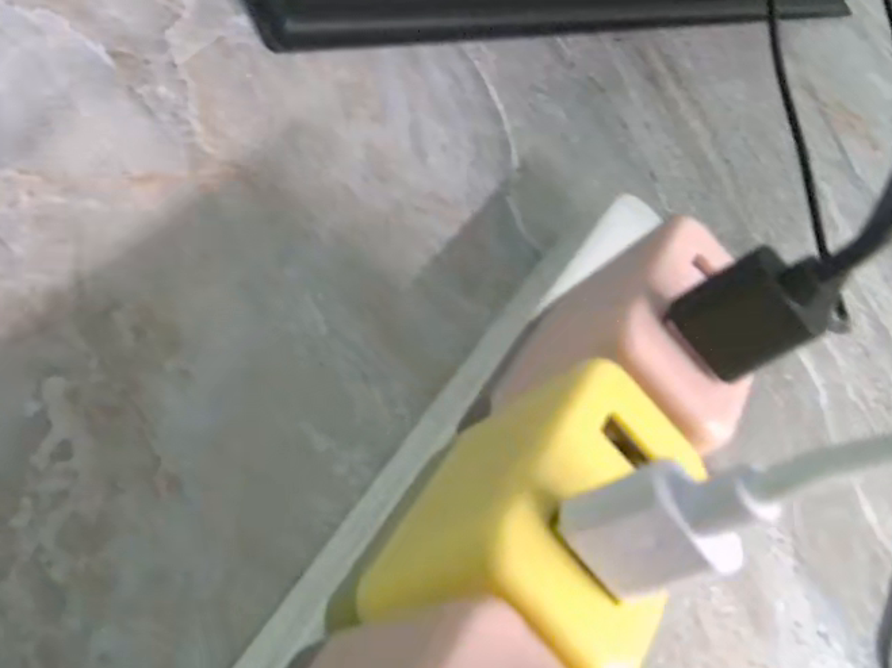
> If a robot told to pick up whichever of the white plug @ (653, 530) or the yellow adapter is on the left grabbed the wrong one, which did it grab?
the white plug
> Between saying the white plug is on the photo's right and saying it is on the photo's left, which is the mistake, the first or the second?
the second
